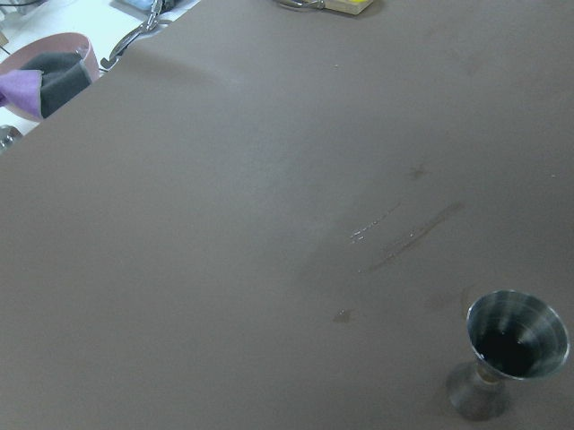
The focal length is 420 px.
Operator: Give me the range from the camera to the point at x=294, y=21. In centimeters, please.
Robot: 75.0 centimeters, roughly.
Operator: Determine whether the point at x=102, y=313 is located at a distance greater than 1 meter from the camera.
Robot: No
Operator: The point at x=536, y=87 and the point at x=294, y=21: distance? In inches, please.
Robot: About 16.8 inches.
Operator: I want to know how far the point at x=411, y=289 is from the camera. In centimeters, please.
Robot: I'd say 37.0 centimeters.
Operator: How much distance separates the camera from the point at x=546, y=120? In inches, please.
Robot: Roughly 18.2 inches.
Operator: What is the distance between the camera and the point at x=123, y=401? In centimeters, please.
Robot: Roughly 36.7 centimeters.
